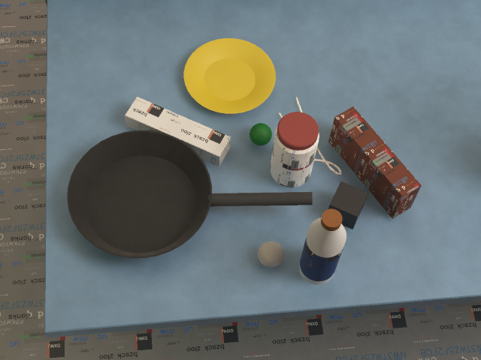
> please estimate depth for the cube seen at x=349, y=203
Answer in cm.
141 centimeters
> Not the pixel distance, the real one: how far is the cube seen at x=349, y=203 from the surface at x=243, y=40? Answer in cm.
40 centimeters
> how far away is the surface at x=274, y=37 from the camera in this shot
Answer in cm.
163 centimeters
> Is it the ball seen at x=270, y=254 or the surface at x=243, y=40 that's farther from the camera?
the surface at x=243, y=40
